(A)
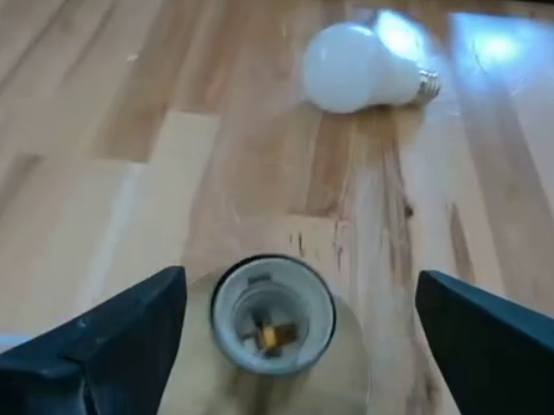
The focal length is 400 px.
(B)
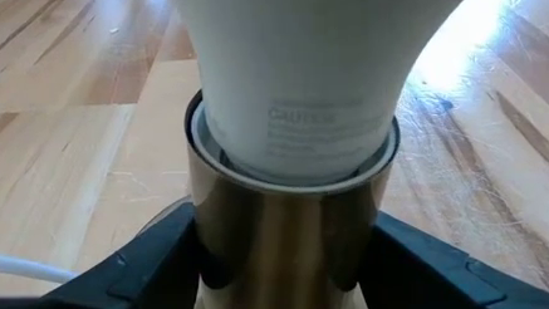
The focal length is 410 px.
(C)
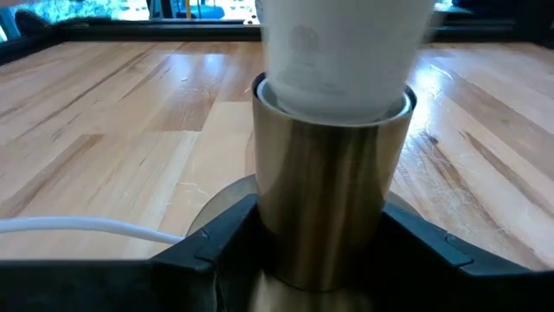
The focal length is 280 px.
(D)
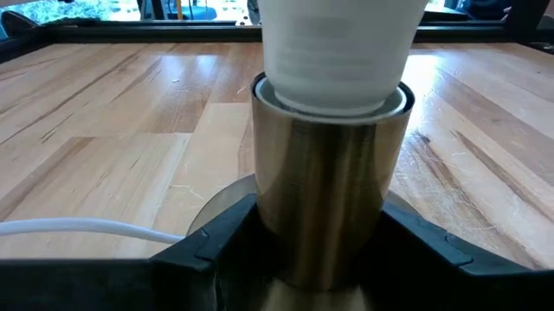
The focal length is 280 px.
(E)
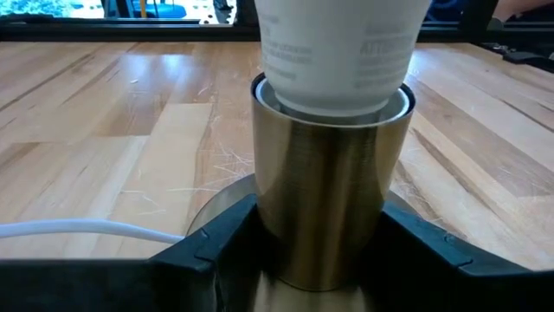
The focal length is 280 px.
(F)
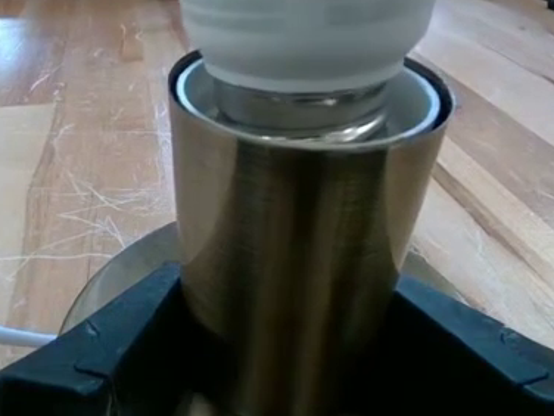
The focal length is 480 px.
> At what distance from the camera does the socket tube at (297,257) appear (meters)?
0.071 meters
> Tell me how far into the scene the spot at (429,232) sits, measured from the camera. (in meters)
0.193 meters
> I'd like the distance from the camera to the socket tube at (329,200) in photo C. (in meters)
0.070 meters
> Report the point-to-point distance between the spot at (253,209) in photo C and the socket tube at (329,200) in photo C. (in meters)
0.030 meters
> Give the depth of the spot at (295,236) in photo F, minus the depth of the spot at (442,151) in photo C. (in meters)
-0.116 meters
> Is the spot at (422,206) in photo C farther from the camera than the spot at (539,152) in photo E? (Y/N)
N
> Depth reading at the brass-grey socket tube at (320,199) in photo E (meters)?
0.070 meters
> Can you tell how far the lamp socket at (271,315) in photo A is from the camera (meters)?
0.130 meters
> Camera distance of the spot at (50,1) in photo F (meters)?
0.426 meters
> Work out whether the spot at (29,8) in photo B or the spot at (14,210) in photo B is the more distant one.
the spot at (29,8) in photo B
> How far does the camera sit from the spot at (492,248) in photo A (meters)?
0.245 meters
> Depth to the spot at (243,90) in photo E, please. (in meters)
0.277 meters
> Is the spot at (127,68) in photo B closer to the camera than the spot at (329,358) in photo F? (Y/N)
N
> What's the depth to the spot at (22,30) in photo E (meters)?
0.409 meters
